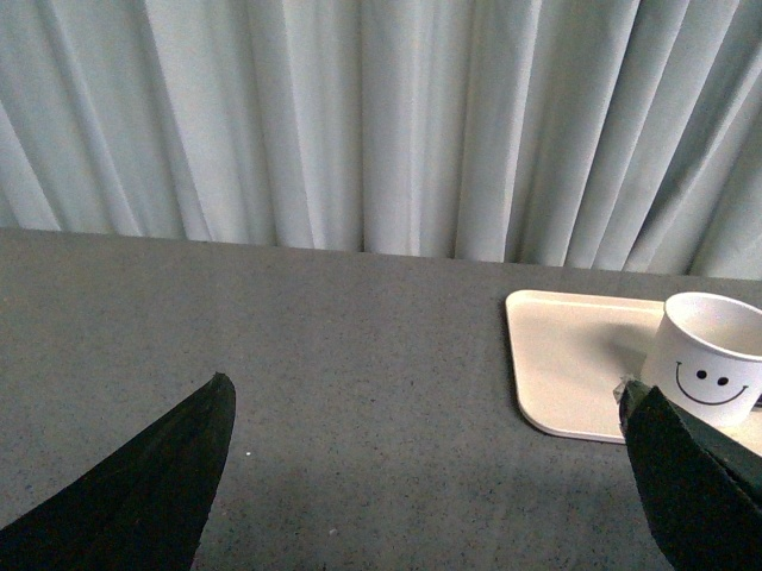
Query: How far left or right should I steer the arm to line up with the mug at pixel (705, 356)?
Result: 23.7 cm right
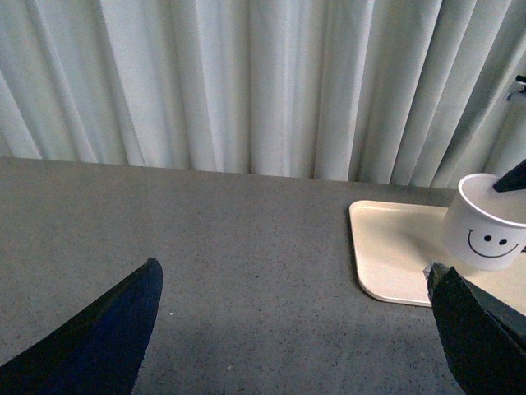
Query: How far left or right should I steer the arm to line up with the mug at pixel (482, 230)?
Result: 23.4 cm right
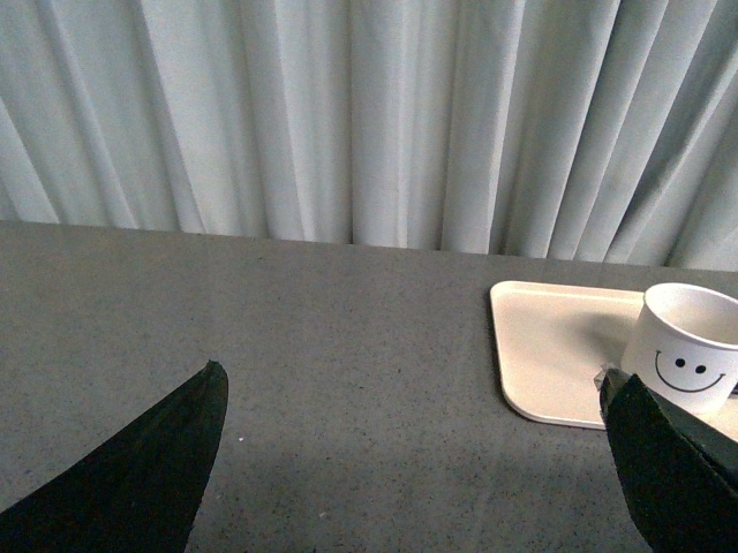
Query: How far left or right should I steer the arm to line up with the mug at pixel (683, 345)?
Result: 23.7 cm right
